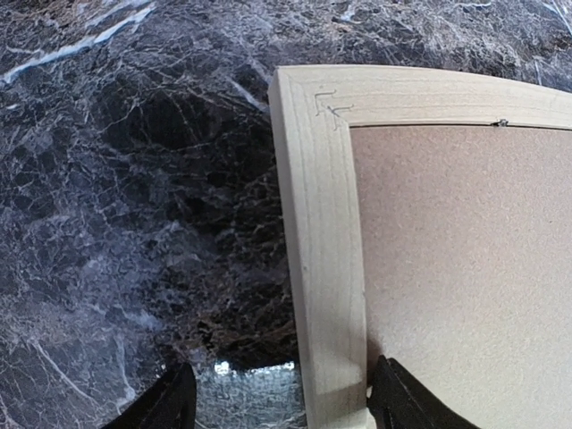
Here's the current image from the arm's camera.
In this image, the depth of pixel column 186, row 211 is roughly 10.1 centimetres.
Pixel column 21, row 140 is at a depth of 8.9 centimetres.
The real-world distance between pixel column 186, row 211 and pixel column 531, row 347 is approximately 17.2 centimetres.
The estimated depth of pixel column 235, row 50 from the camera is 9.9 centimetres.
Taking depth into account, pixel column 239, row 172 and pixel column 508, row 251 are 11.2 centimetres apart.
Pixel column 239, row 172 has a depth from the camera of 10.3 centimetres.
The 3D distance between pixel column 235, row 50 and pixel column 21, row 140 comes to 9.2 centimetres.
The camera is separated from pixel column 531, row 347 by 10.7 centimetres.
